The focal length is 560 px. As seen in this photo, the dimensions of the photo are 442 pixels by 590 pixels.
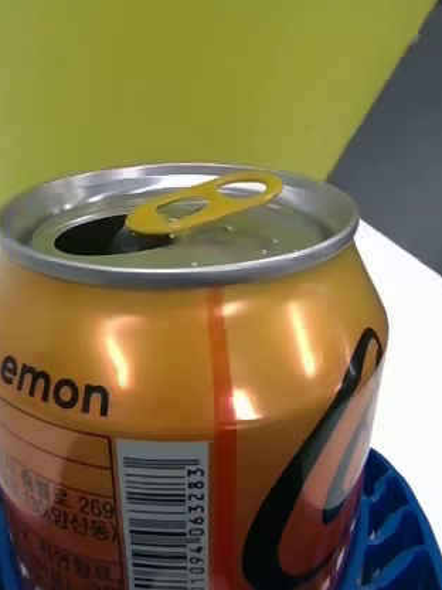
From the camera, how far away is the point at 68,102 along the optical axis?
173 mm

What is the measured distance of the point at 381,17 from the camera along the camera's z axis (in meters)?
0.163

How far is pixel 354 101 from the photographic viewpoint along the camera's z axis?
192mm

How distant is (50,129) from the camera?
186 millimetres

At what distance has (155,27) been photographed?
0.147m

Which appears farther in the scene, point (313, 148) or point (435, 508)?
point (435, 508)

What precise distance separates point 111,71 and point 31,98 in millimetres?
37

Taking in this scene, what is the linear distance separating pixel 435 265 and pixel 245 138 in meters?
1.379

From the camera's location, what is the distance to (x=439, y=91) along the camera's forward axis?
210.8cm

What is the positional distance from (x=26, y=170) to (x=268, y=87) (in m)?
0.101

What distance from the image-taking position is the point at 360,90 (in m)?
0.188

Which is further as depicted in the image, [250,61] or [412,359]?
[412,359]

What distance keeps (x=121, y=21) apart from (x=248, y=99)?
1.75 inches

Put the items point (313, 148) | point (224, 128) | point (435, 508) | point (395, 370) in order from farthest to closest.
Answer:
point (395, 370) → point (435, 508) → point (313, 148) → point (224, 128)

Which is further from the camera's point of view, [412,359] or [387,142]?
[387,142]

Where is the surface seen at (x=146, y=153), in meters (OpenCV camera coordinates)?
(-0.025, -0.047, 0.183)

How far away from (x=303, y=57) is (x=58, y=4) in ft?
0.234

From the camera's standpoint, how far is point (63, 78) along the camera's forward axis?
16.7cm

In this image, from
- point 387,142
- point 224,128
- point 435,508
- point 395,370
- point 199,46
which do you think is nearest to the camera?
point 199,46

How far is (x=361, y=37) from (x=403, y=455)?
0.542ft

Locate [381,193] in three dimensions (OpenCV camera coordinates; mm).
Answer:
(455, -289, 1599)

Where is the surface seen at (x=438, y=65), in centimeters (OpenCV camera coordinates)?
(88.4, -93.3, 226.6)

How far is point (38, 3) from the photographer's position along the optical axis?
0.493 ft
